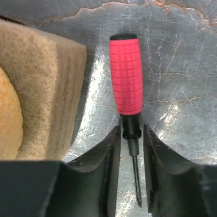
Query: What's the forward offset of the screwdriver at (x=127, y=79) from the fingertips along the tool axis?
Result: approx. 1.4 centimetres
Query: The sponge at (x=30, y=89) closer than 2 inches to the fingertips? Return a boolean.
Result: false
